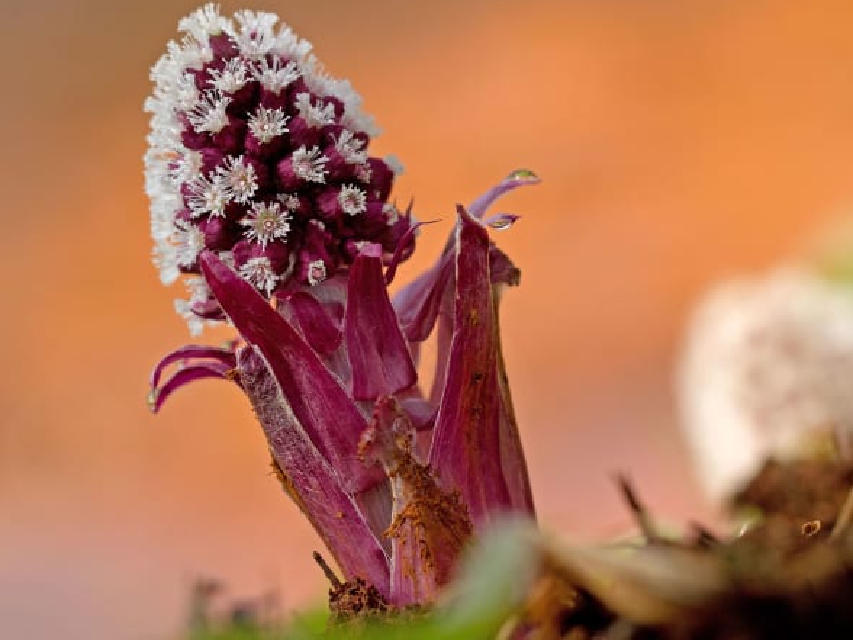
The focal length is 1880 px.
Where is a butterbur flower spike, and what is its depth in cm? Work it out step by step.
Position in the image: (332, 302)
Opposite edges: (193, 15), (450, 572)
Size in the image = sqrt((450 - 193)^2 + (572 - 15)^2) = 613 px
True size: about 8.5 cm
Depth = focal length * true size / size in the image = 1880 * 8.5 / 613 = 26.1 cm
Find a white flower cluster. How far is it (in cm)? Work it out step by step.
Position in the image: (257, 156)
Opposite edges: (213, 5), (292, 283)
Size in the image = sqrt((292 - 213)^2 + (283 - 5)^2) = 289 px
True size: about 4.0 cm
Depth = focal length * true size / size in the image = 1880 * 4.0 / 289 = 26.0 cm
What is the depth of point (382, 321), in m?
0.26
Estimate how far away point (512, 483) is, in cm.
26.6
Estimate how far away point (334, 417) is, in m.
0.26
